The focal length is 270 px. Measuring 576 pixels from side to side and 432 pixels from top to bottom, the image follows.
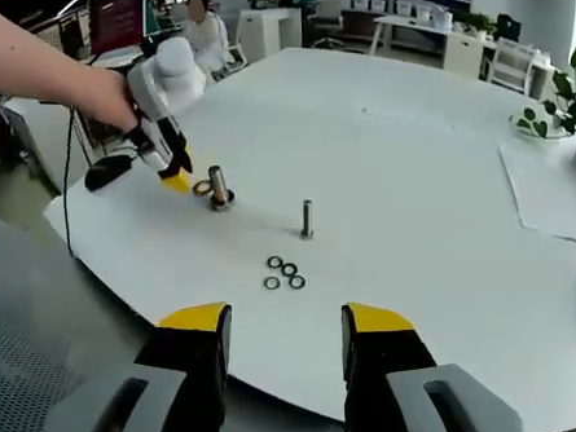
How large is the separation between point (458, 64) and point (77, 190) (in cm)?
313.9

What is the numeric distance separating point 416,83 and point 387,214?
626mm

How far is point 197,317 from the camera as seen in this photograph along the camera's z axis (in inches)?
3.74

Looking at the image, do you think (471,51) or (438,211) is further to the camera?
(471,51)

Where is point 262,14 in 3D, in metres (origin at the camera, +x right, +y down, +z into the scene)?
(-0.314, -2.607, 2.850)

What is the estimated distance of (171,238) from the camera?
360 millimetres

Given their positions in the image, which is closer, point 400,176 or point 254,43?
point 400,176

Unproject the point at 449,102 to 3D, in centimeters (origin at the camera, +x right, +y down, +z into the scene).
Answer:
(47.3, -31.2, 64.0)

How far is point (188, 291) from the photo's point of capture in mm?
303

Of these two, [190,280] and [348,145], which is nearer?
[190,280]

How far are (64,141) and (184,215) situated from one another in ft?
6.650

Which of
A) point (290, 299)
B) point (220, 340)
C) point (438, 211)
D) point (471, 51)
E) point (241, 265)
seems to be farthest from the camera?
point (471, 51)

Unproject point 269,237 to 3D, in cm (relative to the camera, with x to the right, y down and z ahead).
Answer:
(-2.3, 2.8, 35.6)

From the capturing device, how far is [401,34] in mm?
3853

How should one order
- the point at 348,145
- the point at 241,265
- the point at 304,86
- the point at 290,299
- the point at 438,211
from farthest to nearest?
1. the point at 304,86
2. the point at 348,145
3. the point at 438,211
4. the point at 241,265
5. the point at 290,299

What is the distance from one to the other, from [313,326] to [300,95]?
1.970ft

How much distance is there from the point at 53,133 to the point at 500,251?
245.8cm

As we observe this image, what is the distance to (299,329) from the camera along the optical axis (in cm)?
27.0

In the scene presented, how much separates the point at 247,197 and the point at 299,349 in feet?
0.783

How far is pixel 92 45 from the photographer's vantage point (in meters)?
0.616

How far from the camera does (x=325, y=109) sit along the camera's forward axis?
2.006ft

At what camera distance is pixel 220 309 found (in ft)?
0.334

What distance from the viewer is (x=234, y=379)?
0.774 feet
